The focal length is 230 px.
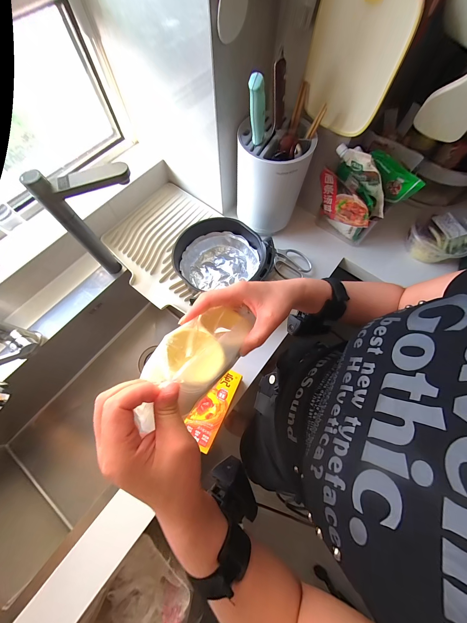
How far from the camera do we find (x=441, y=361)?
0.573 ft

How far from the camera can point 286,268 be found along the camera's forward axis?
65.1 cm

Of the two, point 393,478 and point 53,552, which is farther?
point 53,552

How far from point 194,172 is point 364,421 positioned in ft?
2.38

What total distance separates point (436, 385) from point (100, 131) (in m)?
0.96

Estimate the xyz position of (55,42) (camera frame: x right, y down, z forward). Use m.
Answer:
(-0.404, -0.610, 0.523)

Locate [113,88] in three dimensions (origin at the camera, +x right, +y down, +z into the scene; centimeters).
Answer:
(-30.5, -56.5, 58.5)

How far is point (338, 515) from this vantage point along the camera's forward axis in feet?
0.56

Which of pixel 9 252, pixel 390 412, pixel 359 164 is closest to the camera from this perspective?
pixel 390 412

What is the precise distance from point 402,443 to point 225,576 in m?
0.18

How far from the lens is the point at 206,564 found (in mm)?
193

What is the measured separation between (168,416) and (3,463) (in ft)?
2.63

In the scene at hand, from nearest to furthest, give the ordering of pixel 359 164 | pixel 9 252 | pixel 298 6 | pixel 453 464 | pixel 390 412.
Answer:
pixel 453 464, pixel 390 412, pixel 298 6, pixel 359 164, pixel 9 252

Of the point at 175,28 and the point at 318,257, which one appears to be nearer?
the point at 175,28

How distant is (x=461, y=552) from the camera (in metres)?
0.12

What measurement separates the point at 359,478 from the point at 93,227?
32.09 inches

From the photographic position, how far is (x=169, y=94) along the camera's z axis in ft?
1.74

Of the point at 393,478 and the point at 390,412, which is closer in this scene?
the point at 393,478

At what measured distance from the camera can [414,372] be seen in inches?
7.26

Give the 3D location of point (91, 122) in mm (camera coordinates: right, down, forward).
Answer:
(-414, -550, 671)

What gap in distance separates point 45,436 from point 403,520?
98.9 cm

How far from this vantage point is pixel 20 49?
0.55 m

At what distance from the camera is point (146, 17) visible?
1.346 feet
